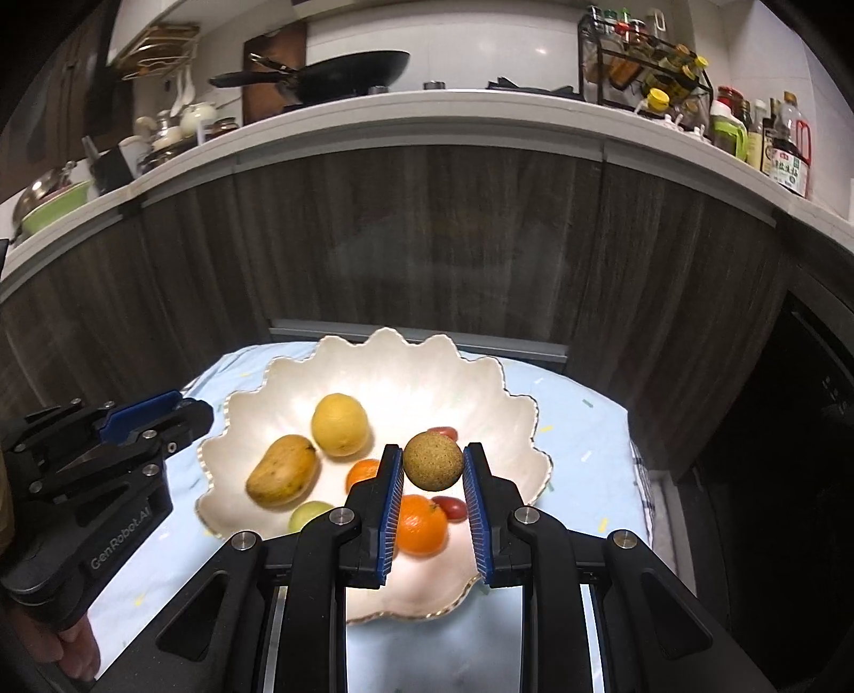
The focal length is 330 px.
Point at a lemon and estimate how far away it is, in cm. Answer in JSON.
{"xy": [339, 422], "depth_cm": 26.7}
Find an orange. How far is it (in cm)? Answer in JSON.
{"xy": [422, 525], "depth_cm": 20.6}
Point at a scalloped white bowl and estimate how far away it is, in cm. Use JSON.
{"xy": [410, 388], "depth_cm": 33.5}
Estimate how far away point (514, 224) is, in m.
0.418
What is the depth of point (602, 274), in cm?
42.9
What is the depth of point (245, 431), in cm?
27.0
